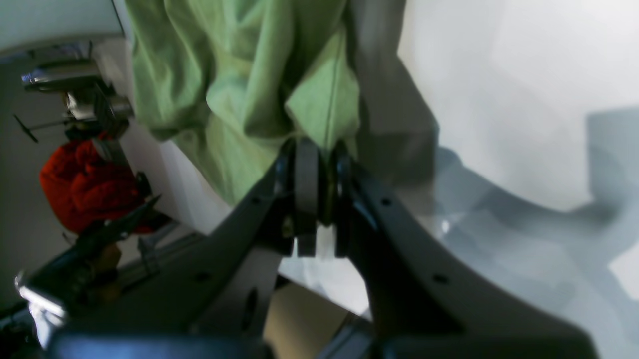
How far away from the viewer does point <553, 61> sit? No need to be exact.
Roughly 96 mm.

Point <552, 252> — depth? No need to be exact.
Roughly 116 mm.

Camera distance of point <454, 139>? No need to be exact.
Roughly 130 mm.

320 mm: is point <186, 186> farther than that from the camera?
Yes.

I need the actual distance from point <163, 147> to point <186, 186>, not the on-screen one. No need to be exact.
Roughly 108 mm.

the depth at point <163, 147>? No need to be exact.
Roughly 569 mm.

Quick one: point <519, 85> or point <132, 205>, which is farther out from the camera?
Point <132, 205>.

